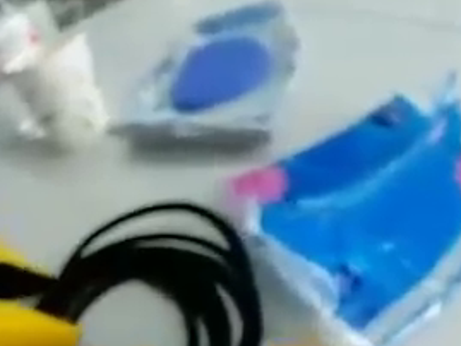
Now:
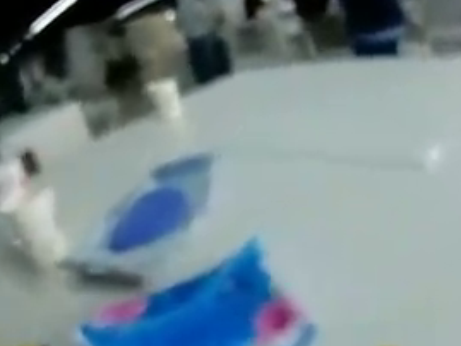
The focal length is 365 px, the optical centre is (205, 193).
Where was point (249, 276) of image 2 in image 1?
[450, 126]
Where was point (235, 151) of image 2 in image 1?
[287, 9]
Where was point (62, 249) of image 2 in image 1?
[104, 113]
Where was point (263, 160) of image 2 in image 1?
[330, 16]
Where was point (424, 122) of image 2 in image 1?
out of view
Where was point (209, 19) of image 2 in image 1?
out of view
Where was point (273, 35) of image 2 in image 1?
out of view
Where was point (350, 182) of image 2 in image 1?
[451, 43]
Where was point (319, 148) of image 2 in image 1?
[391, 9]
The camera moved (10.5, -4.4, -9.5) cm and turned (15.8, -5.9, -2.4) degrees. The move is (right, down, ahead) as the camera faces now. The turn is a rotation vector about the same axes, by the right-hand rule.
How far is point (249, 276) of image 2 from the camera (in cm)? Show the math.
Match in image 1: (450, 126)
Lens distortion: too large to triangulate
Depth by eye ~ 23.0 cm
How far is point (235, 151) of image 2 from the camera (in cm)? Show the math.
Match in image 1: (287, 9)
Lens distortion: too large to triangulate
Depth by eye ~ 52.1 cm
